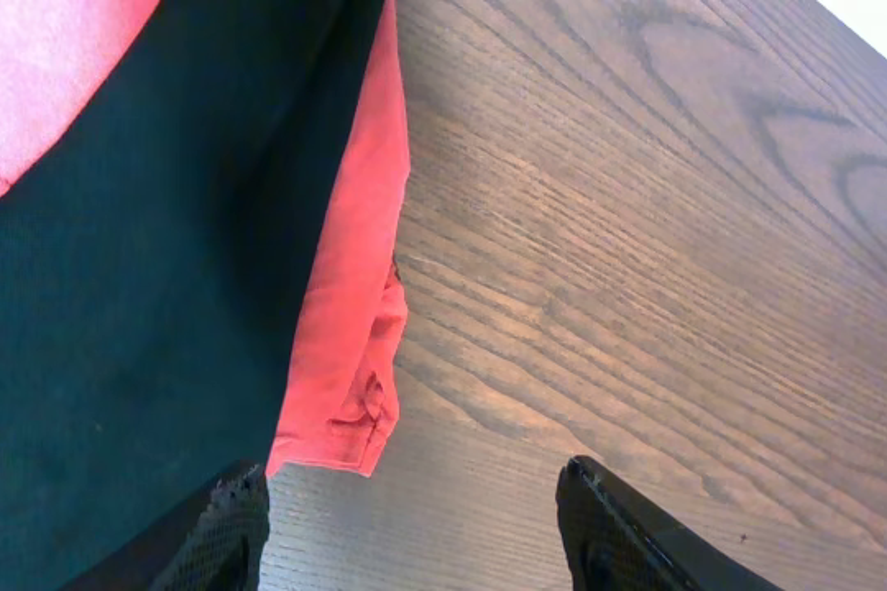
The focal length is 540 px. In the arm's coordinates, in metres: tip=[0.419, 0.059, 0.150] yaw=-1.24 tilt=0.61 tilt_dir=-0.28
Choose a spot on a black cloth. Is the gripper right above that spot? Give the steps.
Black cloth: pixel (91, 319)
Going straight down, the gripper lands at: (288, 383)
Gap right in the picture ≈ -0.072 m
Gap up in the picture ≈ 0.027 m
Picture right, in the arm's axes = (cos(yaw), sin(yaw)) = (cos(-1.24), sin(-1.24)) = (0.325, -0.946)
Picture up, in the arm's axes = (-sin(yaw), cos(yaw)) = (0.946, 0.325)
Move = gap right × picture right + gap up × picture up = -0.072 × (0.325, -0.946) + 0.027 × (0.946, 0.325) = (0.002, 0.077) m
Goal = tip + move = (0.419, 0.059) + (0.002, 0.077) = (0.421, 0.136) m
Distance to move = √(0.002² + 0.077²) = 0.077 m
Lined up (within 0.02 m)? 0.077 ≥ 0.02, so no
